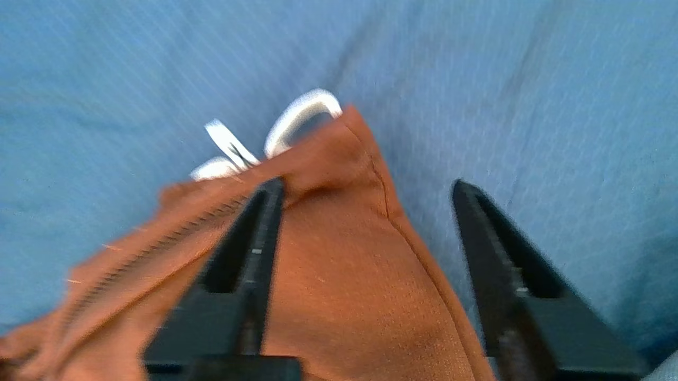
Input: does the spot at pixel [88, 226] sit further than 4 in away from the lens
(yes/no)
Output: yes
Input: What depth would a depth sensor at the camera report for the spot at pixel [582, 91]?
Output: approx. 6.9 in
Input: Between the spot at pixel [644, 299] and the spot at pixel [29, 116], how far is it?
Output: approx. 14.1 in
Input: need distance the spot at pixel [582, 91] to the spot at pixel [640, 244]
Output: approx. 3.2 in
